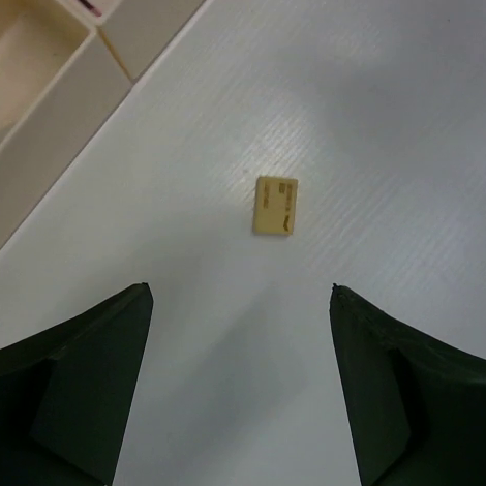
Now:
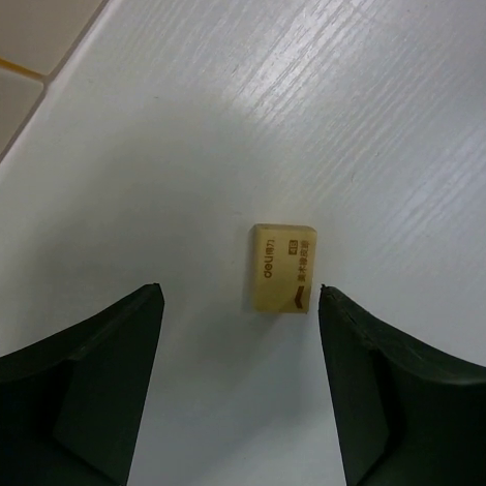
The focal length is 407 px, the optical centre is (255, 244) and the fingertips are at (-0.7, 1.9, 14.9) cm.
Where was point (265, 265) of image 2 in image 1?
[264, 200]
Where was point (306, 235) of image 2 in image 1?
[290, 181]
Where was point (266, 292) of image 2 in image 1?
[263, 219]
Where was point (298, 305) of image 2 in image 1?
[285, 228]
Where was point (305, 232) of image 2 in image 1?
[289, 180]
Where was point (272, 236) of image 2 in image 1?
[268, 180]
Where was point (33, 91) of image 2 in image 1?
[126, 86]
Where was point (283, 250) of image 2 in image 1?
[276, 190]
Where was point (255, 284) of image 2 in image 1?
[257, 214]
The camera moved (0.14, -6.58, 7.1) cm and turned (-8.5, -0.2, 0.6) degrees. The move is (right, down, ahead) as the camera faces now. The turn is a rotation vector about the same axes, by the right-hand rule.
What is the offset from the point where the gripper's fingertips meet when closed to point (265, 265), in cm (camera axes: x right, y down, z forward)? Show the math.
Same point in image 1: (264, 200)
Lens distortion: small
Corrected for the turn = (264, 200) rotated by (8.5, 0.2, -0.6) degrees = (265, 137)
Shift in y = 137 − 265 = -128 px
Pixels from centre = 137 − 244 = -107 px
Depth = (focal length × move down − pixels from centre × move ahead) ÷ shift = (407 × (-6.58) − (-107) × 7.1) ÷ (-128) = (-2678.06 − (-759.7)) ÷ (-128) = -1918.36 ÷ (-128) = 15.0 cm
Right of the camera = (x − centre x) × depth ÷ focal length = (265 − 255) × 15.0 ÷ 407 = 0.4 cm
Down from the camera = (y − centre y) × depth ÷ focal length = (265 − 244) × 15.0 ÷ 407 = 0.8 cm
From the fingertips = (right, down, depth) − fingertips = (0.4, 0.8, 15.0) − (-0.7, 1.9, 14.9) = (1.1, -1.1, 0.1) cm
Is that point where the fingertips would close? maybe
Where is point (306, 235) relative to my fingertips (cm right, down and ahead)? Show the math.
Same point in image 1: (290, 181)
Lens distortion: small
Corrected for the turn = (290, 181) rotated by (8.5, 0.2, -0.6) degrees = (292, 117)
Shift in y = 117 − 235 = -118 px
Pixels from centre = 117 − 244 = -127 px
Depth = (focal length × move down − pixels from centre × move ahead) ÷ shift = (407 × (-6.58) − (-127) × 7.1) ÷ (-118) = (-2678.06 − (-901.7)) ÷ (-118) = -1776.36 ÷ (-118) = 15.1 cm
Right of the camera = (x − centre x) × depth ÷ focal length = (306 − 255) × 15.1 ÷ 407 = 1.9 cm
Down from the camera = (y − centre y) × depth ÷ focal length = (235 − 244) × 15.1 ÷ 407 = -0.3 cm
From the fingertips = (right, down, depth) − fingertips = (1.9, -0.3, 15.1) − (-0.7, 1.9, 14.9) = (2.6, -2.2, 0.2) cm
Is that point where the fingertips would close? no
